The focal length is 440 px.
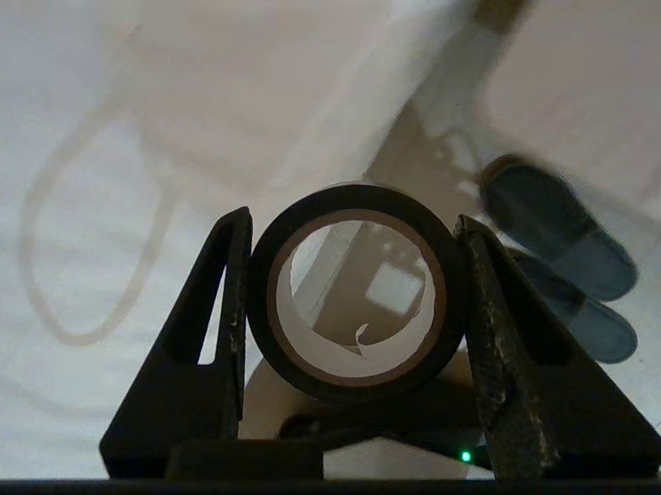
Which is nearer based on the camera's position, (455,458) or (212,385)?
(212,385)

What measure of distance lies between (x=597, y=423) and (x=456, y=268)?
38 millimetres

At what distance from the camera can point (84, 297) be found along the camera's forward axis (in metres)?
0.195

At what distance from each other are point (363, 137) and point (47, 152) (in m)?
0.146

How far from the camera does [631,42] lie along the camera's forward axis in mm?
193

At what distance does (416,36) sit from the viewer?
0.678 ft

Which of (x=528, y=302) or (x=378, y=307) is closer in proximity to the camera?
(x=528, y=302)

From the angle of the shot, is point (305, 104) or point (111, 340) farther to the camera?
point (111, 340)

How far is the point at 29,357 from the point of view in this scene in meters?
0.210

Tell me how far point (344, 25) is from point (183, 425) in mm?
156

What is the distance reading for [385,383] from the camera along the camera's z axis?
9.1cm

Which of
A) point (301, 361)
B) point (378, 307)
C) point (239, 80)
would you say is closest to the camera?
point (301, 361)

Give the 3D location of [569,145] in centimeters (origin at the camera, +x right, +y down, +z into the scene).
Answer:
(11.2, -4.8, 20.9)

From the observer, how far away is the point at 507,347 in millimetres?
69

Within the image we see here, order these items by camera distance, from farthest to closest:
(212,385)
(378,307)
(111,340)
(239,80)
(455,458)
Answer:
(378,307) → (455,458) → (111,340) → (239,80) → (212,385)

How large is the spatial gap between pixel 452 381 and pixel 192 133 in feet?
2.135

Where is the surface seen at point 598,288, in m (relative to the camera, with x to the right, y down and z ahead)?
(0.371, 0.057, 0.614)

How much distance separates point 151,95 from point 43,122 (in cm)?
4.4

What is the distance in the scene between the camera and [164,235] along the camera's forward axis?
0.605 ft

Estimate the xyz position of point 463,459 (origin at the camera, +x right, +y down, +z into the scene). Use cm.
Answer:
(16.8, 27.0, 56.0)

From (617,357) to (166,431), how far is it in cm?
73.6

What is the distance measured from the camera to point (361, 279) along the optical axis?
70.5cm

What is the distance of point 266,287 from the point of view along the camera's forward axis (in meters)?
0.091
